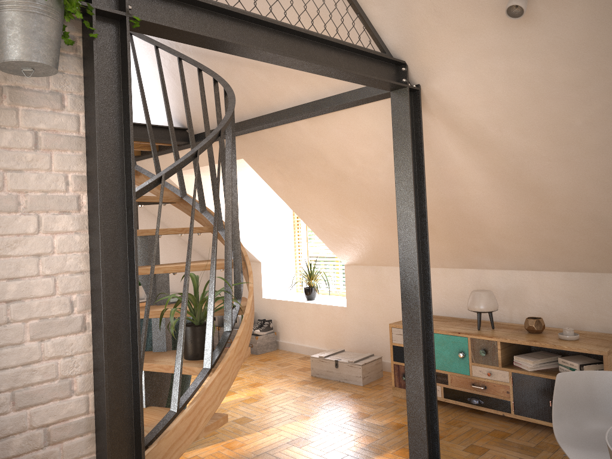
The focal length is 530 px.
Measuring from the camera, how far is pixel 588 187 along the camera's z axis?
336 cm

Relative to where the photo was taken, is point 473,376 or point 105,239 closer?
point 105,239

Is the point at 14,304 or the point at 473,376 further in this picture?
the point at 473,376

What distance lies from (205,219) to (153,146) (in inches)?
28.2

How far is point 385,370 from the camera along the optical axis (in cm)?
546

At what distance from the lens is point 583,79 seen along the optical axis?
2772mm

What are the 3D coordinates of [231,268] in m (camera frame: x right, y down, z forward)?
(-0.39, 0.32, 2.78)

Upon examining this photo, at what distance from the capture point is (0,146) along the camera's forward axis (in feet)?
5.66

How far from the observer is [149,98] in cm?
482

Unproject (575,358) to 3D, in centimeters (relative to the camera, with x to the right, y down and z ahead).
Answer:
(190, 107, 373)

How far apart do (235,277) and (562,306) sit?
2759 mm

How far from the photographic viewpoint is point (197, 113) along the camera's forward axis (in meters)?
4.67

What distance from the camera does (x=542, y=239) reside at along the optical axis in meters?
3.99

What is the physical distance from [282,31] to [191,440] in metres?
1.92

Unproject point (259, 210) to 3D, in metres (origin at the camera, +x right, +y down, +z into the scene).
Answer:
(-0.61, 0.04, 6.93)

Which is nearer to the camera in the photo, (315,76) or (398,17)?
(398,17)

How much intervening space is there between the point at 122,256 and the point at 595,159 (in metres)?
2.73

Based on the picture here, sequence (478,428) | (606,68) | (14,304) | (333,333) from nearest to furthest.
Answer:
(14,304) < (606,68) < (478,428) < (333,333)

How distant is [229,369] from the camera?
254 cm

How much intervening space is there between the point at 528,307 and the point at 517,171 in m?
1.46

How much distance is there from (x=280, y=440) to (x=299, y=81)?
2579 mm

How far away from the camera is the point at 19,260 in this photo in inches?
68.7

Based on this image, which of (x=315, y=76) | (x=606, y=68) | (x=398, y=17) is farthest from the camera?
(x=315, y=76)
